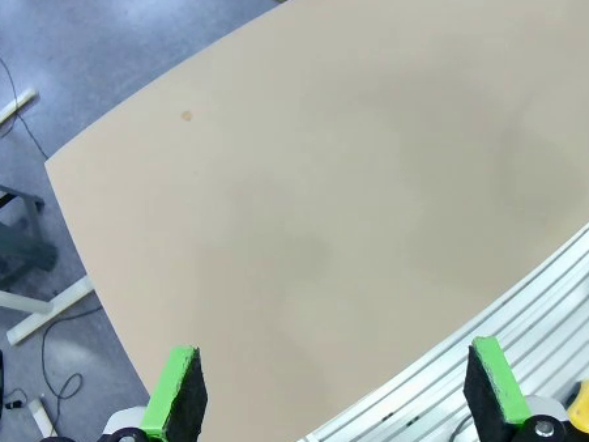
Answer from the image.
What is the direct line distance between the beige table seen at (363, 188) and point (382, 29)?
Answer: Approximately 28.8 cm
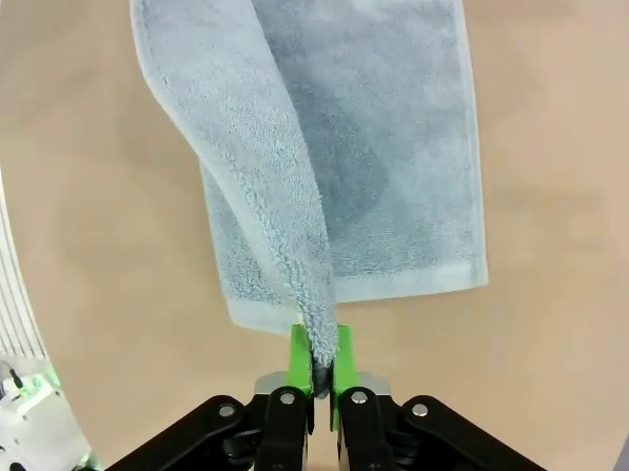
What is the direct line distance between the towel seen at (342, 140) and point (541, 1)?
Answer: Approximately 17.8 cm
